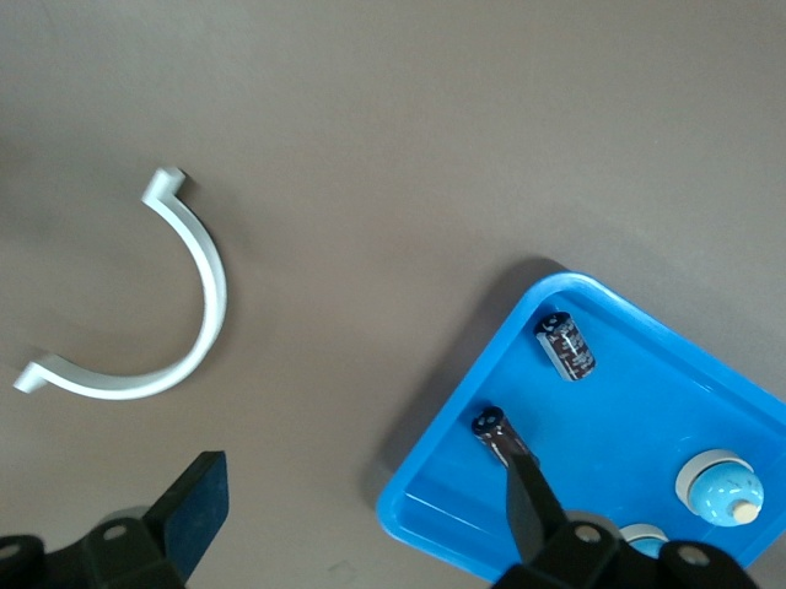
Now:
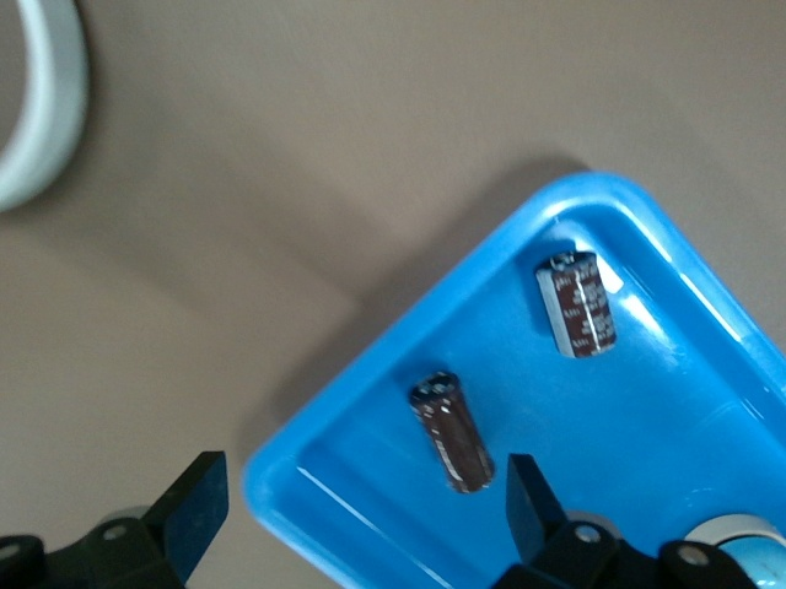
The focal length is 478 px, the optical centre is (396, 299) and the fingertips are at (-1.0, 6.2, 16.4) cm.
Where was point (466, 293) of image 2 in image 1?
[497, 358]
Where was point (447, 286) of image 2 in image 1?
[485, 357]
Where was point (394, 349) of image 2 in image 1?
[460, 405]
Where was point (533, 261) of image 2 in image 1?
[532, 326]
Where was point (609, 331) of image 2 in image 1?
[590, 360]
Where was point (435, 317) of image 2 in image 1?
[481, 377]
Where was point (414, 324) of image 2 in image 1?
[469, 387]
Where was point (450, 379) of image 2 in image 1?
[496, 411]
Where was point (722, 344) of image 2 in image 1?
[664, 351]
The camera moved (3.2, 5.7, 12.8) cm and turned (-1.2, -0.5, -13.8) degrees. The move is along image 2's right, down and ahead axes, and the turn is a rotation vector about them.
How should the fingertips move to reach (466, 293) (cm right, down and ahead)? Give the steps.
Match in image 1: (497, 358)
Lens distortion: small
With the camera's turn undone = (497, 358) rotated by (1.2, 0.5, 13.8) degrees = (485, 371)
Shift in y = 371 - 293 = 78 px
Pixels from centre = 371 - 299 = 72 px
Depth = (focal length * move down - pixels from centre * move ahead) / shift = (478 * 5.7 - 72 * 12.8) / 78 = (2724.6 - 921.6) / 78 = 1803 / 78 = 23.1 cm
Right of the camera = (x - centre x) * depth / focal length = (466 - 396) * 23.1 / 478 = 3.4 cm
Down from the camera = (y - centre y) * depth / focal length = (293 - 299) * 23.1 / 478 = -0.3 cm
Offset = (right, down, depth) - fingertips = (3.4, -0.3, 23.1) - (-1.0, 6.2, 16.4) = (4.4, -6.5, 6.7) cm
Is that point where the fingertips would close? no
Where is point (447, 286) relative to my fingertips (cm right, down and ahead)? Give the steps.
Match in image 1: (485, 357)
Lens distortion: small
With the camera's turn undone = (485, 357) rotated by (1.2, 0.5, 13.8) degrees = (474, 367)
Shift in y = 367 - 286 = 81 px
Pixels from centre = 367 - 299 = 68 px
Depth = (focal length * move down - pixels from centre * move ahead) / shift = (478 * 5.7 - 68 * 12.8) / 81 = (2724.6 - 870.4) / 81 = 1854.2 / 81 = 22.9 cm
Right of the camera = (x - centre x) * depth / focal length = (447 - 396) * 22.9 / 478 = 2.4 cm
Down from the camera = (y - centre y) * depth / focal length = (286 - 299) * 22.9 / 478 = -0.6 cm
Offset = (right, down, depth) - fingertips = (2.4, -0.6, 22.9) - (-1.0, 6.2, 16.4) = (3.4, -6.8, 6.5) cm
Is that point where the fingertips would close? no
